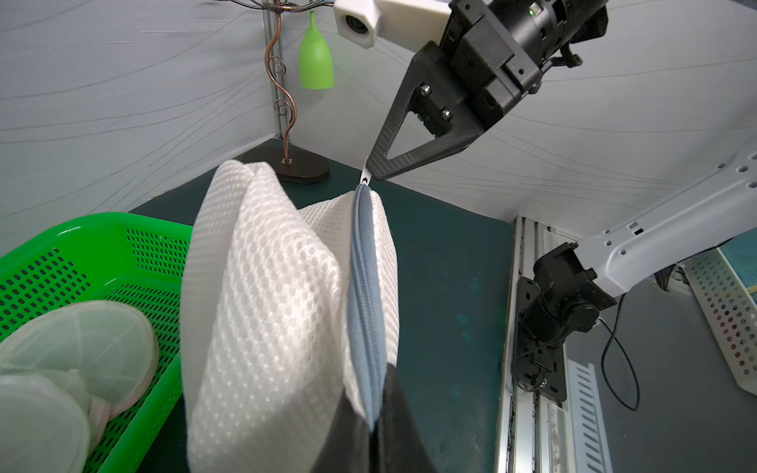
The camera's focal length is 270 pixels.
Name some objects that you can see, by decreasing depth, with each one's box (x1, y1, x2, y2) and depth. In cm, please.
1. green lamp shade: [299, 11, 334, 89], 60.0 cm
2. green plastic basket: [0, 213, 192, 473], 40.2 cm
3. translucent plastic lid: [0, 301, 158, 418], 32.1 cm

